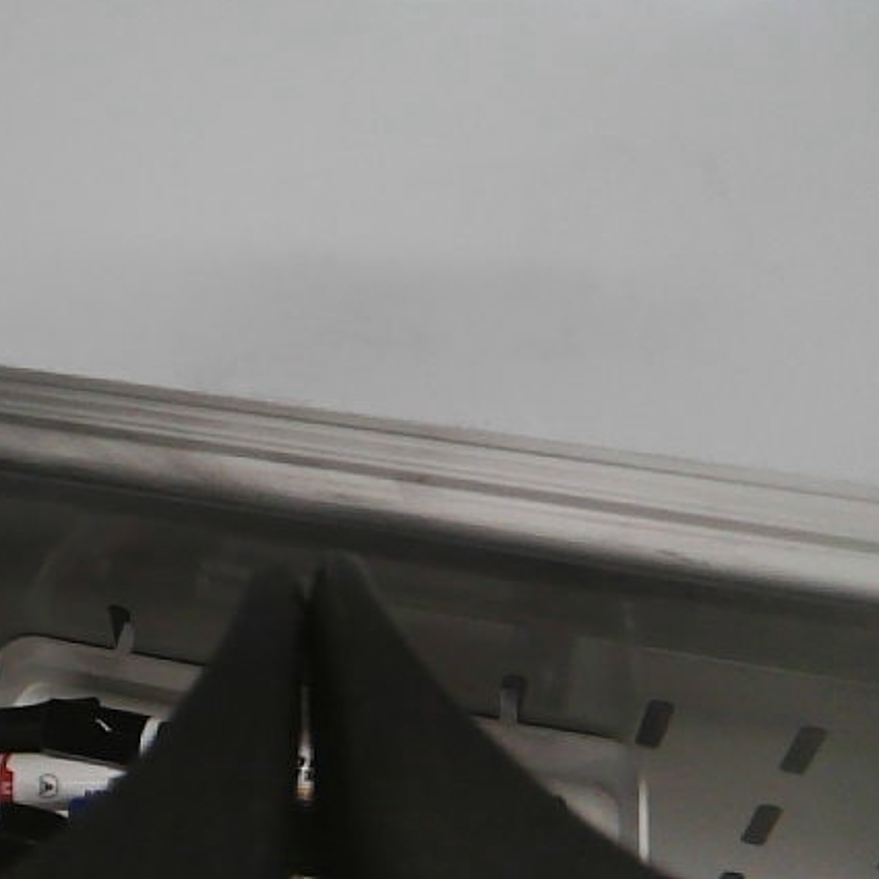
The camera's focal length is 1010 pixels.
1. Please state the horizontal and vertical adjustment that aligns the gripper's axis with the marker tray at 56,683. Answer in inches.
Left by 3.1 inches / down by 5.5 inches
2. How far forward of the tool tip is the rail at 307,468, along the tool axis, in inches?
2.8 inches
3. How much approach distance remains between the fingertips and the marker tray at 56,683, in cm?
17.0 centimeters
